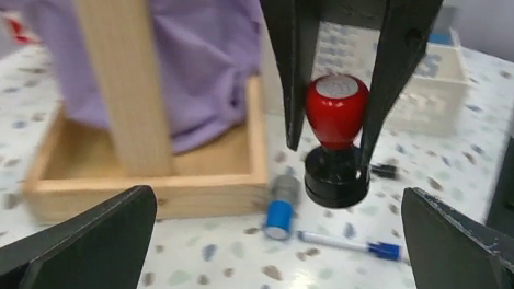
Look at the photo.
[request] Is the robot's tool lined up with the stamp at column 335, row 105, allowing 20 millimeters of error?
[reply] No
[request] How far forward, along the gripper's axis, is the stamp at column 335, row 105 from the tips of the jaws in millimeters? Leave out the unit.
[reply] 71
